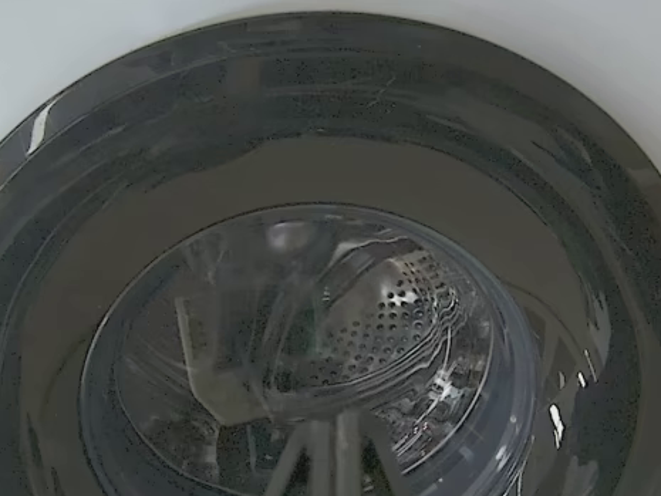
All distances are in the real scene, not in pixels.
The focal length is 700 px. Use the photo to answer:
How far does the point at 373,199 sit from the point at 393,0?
3.90 inches

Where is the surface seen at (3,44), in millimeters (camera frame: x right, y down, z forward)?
(-162, -99, 367)

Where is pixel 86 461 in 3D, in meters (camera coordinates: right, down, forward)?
(-0.165, 0.142, 0.454)

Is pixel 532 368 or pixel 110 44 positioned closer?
pixel 110 44

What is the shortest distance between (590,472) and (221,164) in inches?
12.68

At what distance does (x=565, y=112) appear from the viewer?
0.388 m

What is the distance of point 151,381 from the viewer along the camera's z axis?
469 millimetres

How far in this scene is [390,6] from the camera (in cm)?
37.6

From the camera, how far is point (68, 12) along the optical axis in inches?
14.35

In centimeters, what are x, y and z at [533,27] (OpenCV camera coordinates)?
(10.6, -11.3, 39.1)

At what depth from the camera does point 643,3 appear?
0.396 metres

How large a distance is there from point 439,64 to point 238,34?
0.101 m

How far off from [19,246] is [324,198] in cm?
16.5

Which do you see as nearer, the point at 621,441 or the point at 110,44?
the point at 110,44

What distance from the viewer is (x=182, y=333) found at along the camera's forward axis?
46.2 cm

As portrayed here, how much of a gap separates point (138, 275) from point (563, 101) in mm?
252

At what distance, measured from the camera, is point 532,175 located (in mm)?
398

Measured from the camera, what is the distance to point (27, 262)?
38.3cm

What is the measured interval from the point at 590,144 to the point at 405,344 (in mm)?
181

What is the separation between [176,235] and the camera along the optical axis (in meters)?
0.398
